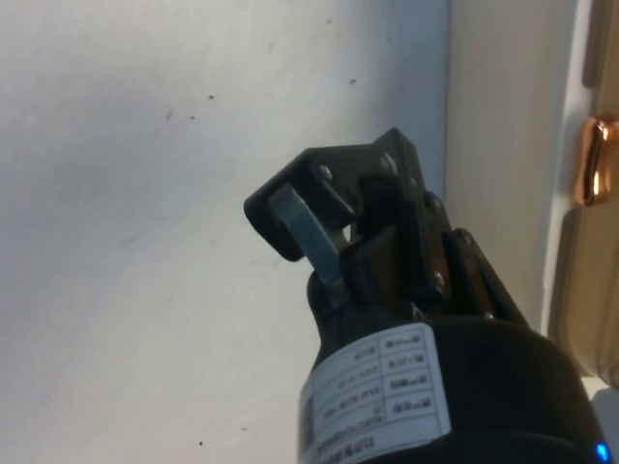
In the real scene, pixel column 121, row 413 and the box at pixel column 503, row 145 are separated by 316 mm, point to point.
Looking at the box at pixel column 503, row 145 and pixel column 242, row 370, the one further back is pixel column 242, row 370.
Comparing how far pixel column 121, row 413 and pixel column 7, row 320 are from the camera, the nearer is pixel column 7, row 320.
